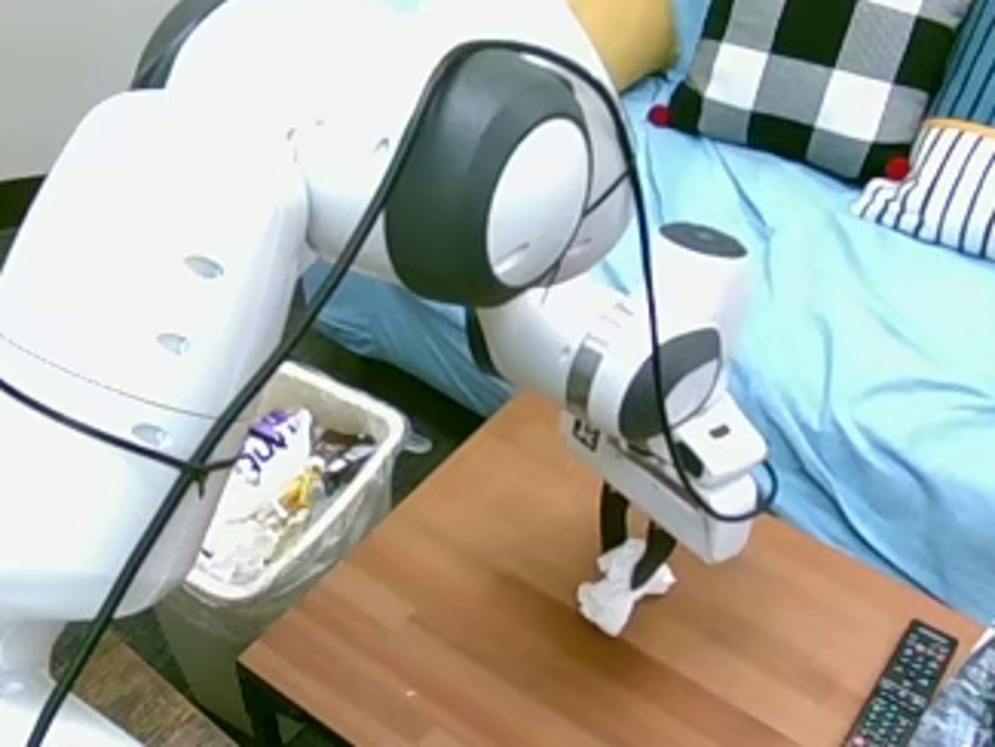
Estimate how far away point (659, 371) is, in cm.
82.9
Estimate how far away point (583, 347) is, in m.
0.851
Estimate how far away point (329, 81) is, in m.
0.486
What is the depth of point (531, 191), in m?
0.462
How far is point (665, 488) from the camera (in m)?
0.992
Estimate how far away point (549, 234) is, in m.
0.475
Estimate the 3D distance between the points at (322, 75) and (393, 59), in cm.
3.0
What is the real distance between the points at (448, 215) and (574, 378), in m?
0.409
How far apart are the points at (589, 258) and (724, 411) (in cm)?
33.8
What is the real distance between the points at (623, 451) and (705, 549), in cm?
11.2
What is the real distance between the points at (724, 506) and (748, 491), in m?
0.028
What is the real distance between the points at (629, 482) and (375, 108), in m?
0.610
